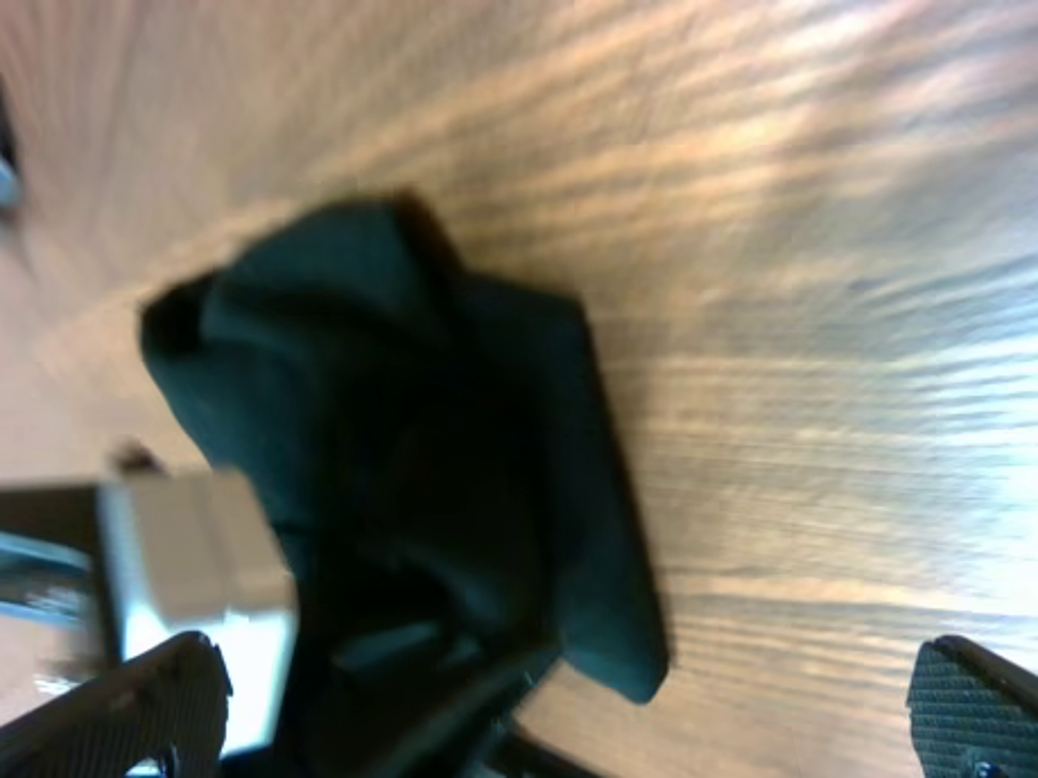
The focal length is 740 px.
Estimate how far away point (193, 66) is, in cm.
26.5
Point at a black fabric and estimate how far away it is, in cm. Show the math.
Position in the image: (376, 376)
Opposite edges: (313, 216), (509, 688)
Size in pixels = sqrt((509 - 313)^2 + (688 - 216)^2) = 511 px
Physical size ≈ 16.2 cm
Distance from the camera = focal length * physical size / size in pixels = 740 * 16.2 / 511 = 23.5 cm
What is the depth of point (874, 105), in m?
0.130
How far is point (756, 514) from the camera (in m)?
0.213
